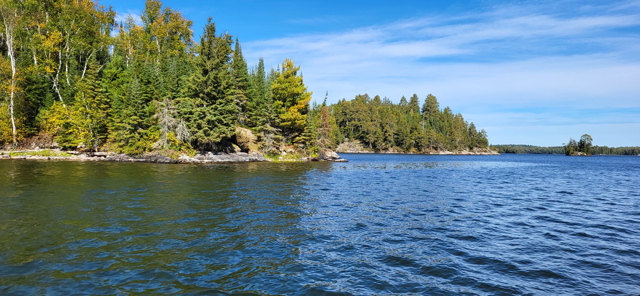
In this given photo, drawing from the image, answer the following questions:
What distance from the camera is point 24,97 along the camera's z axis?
5154cm

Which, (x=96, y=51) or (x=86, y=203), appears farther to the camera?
(x=96, y=51)

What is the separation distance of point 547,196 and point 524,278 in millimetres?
22622

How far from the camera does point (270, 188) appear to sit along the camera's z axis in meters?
25.4

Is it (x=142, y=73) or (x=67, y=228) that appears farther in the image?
(x=142, y=73)

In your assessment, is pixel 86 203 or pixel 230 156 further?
pixel 230 156

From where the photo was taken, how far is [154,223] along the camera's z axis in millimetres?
13526

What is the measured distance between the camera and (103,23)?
70.8 m

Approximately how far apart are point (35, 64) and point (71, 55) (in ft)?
25.8

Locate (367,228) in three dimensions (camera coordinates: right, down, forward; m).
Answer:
(2.33, 3.95, 14.46)

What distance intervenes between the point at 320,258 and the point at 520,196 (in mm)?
24253

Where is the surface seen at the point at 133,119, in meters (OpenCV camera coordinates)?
(-30.25, -4.61, 47.91)

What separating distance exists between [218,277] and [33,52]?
68.7m

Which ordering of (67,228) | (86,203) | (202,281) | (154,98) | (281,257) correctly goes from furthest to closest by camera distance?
(154,98)
(86,203)
(67,228)
(281,257)
(202,281)

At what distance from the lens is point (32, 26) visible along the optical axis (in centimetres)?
5566

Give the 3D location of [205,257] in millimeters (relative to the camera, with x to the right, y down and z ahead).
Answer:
(-3840, 3687, 9928)

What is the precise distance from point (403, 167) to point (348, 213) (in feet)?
139

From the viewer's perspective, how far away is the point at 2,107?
48.6 m

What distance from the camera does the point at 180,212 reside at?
15885mm

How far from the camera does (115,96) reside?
51.6 meters

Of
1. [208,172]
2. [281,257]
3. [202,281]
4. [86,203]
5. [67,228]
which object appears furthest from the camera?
[208,172]

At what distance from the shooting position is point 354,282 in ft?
28.2

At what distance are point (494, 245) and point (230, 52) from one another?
53720mm
